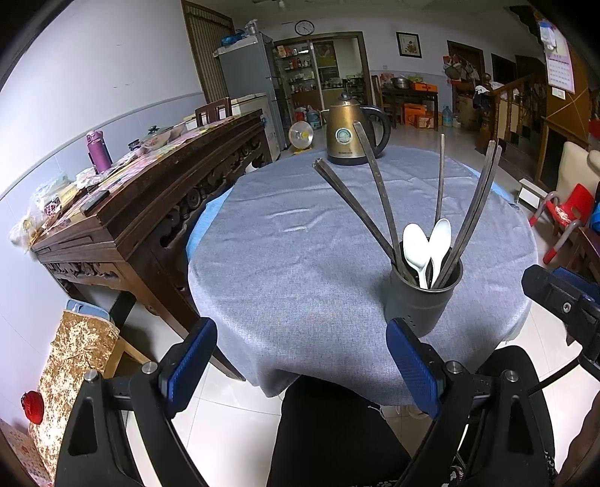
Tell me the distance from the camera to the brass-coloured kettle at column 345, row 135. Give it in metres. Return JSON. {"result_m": 0.610}
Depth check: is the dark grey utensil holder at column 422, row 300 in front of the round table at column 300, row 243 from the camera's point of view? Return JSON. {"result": true}
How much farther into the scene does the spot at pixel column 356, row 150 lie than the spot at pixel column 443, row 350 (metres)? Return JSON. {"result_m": 0.411}
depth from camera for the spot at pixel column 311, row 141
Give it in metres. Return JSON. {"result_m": 2.554}
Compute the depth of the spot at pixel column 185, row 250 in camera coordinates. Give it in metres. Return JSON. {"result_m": 0.524}
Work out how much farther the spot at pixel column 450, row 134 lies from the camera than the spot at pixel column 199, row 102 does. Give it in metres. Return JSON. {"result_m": 0.979}
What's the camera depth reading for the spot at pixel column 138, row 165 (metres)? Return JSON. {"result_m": 0.497}
